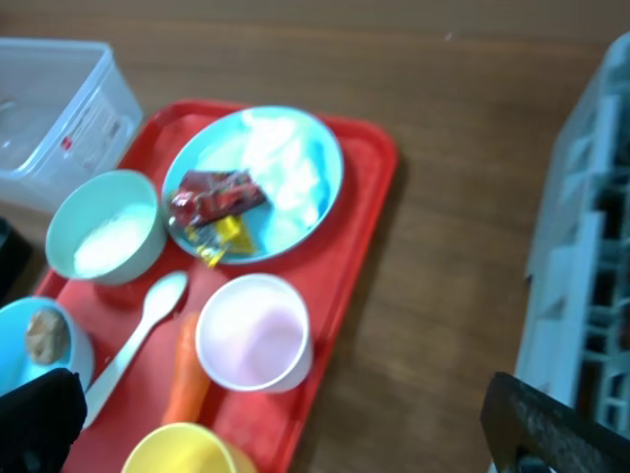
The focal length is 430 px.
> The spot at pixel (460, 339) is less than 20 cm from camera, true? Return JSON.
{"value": false}
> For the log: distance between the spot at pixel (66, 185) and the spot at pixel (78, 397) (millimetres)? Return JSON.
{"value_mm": 406}
